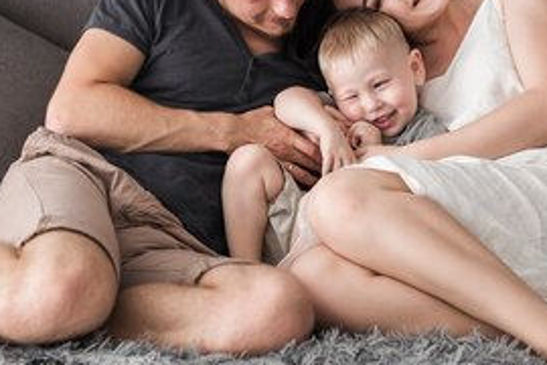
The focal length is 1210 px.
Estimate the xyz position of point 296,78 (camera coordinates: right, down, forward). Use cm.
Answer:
(4, -19, 216)

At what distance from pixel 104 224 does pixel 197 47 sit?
443mm

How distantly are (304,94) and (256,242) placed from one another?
28 cm

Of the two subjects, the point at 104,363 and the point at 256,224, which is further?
the point at 256,224

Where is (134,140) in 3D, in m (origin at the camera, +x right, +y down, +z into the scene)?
(-0.23, -0.07, 2.05)

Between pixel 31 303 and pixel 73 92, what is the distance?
52 cm

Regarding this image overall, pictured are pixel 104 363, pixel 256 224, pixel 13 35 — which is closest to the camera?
pixel 104 363

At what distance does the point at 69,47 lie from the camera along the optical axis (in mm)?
2450

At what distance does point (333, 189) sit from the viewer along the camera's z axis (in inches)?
70.5

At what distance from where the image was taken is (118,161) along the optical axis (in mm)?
2068

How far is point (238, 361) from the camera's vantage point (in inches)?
63.8

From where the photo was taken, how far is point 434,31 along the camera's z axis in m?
2.18

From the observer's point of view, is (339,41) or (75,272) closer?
(75,272)

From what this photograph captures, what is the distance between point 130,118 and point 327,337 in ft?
1.83

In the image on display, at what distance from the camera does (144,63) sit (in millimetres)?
2152

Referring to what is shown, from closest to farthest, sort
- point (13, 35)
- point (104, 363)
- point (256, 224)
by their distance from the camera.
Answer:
point (104, 363)
point (256, 224)
point (13, 35)

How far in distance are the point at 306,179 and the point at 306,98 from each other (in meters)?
0.14

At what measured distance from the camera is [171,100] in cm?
213

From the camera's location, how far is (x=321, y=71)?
6.99 ft

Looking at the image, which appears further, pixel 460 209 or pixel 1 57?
pixel 1 57

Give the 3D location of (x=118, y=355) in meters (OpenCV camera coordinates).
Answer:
(-0.20, 0.23, 1.61)

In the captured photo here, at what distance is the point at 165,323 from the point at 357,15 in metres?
0.67

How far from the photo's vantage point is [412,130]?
208cm
